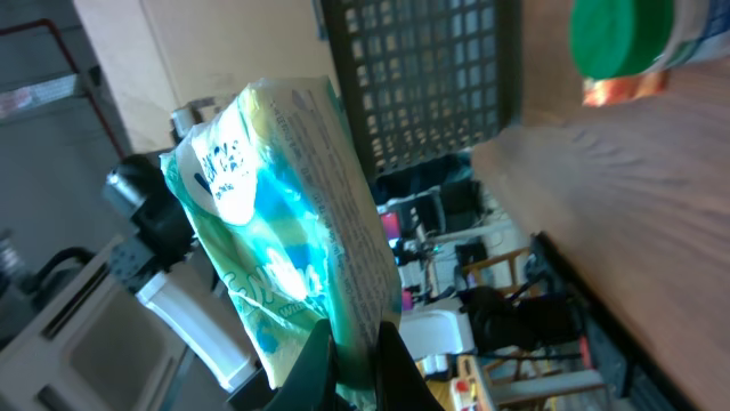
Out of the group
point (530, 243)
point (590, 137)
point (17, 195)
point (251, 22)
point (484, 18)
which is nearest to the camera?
point (590, 137)

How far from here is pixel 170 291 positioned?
46.4cm

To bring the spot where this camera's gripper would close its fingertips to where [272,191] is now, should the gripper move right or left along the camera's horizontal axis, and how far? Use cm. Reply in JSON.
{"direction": "left", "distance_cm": 2.0}

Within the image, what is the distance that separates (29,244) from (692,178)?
3698 millimetres

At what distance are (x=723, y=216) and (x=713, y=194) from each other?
0.054ft

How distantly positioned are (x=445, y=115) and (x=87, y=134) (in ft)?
10.101

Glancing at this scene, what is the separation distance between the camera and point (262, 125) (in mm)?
79

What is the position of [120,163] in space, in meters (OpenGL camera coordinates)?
(-0.305, 0.051, -0.465)

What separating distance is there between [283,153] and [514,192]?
0.659m

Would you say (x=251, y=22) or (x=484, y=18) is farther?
(x=251, y=22)

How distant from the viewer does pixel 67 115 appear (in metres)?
2.670

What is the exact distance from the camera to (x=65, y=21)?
8.624ft

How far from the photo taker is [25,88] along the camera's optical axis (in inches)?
100.92

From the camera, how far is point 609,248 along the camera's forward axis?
411 millimetres

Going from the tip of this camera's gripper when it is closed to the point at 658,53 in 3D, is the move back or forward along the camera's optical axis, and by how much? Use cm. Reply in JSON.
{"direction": "forward", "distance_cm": 11.8}

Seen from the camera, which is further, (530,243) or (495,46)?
(530,243)

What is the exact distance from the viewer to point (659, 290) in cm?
34.4

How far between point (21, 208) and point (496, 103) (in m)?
3.453

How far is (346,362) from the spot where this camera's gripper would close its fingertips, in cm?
1.0

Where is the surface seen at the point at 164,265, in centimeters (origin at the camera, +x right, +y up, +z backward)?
(-25.0, -7.8, -46.8)

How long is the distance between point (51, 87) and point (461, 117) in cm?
318.2

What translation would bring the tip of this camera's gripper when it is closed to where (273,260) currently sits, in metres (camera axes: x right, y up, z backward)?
(-0.024, 0.019, -0.005)

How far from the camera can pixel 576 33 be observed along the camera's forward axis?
0.257 m

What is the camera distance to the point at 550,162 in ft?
1.665

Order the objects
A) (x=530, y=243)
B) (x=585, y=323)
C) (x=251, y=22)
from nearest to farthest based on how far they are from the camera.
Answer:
(x=585, y=323) < (x=530, y=243) < (x=251, y=22)

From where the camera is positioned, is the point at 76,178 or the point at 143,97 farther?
the point at 76,178

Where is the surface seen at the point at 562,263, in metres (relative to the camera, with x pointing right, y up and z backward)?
(0.283, -0.083, -0.519)
